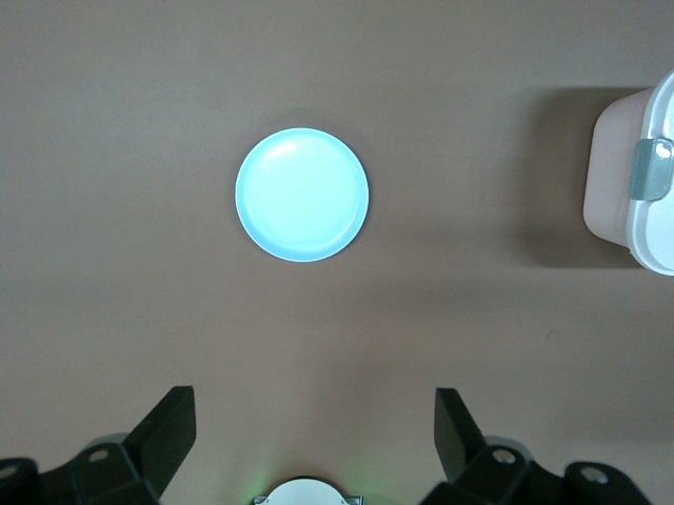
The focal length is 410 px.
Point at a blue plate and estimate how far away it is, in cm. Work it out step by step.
Location: (302, 197)
Edge pixels: (302, 128), (302, 261)
Size in pixels = 261 - 128 = 133 px
True size ≈ 18.4 cm
Depth = focal length × true size / size in pixels = 410 × 18.4 / 133 = 56.7 cm
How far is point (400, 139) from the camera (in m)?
0.572
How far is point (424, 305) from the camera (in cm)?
62.4
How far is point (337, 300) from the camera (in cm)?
62.0
